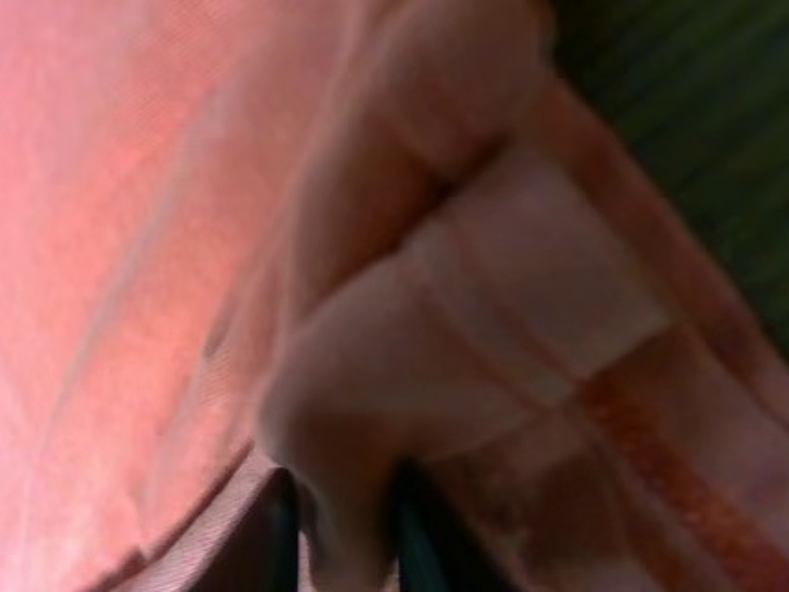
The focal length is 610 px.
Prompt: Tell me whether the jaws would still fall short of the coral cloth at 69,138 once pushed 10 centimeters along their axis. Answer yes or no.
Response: no

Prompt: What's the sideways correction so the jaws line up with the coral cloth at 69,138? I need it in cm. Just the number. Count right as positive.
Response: -5.6

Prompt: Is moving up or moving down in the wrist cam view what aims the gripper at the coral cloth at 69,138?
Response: up

